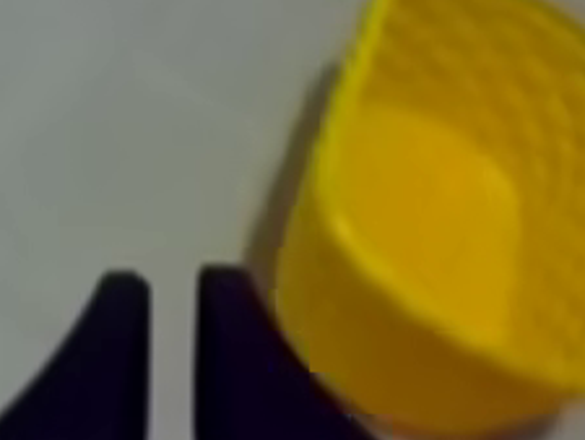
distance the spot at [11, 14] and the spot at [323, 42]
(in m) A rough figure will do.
0.18 meters
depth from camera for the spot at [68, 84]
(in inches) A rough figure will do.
19 inches
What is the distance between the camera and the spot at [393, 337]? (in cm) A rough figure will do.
39 centimeters
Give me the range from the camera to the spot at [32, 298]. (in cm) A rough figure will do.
42 centimeters
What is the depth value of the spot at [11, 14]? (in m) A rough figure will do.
0.49 meters
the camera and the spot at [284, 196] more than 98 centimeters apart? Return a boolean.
false
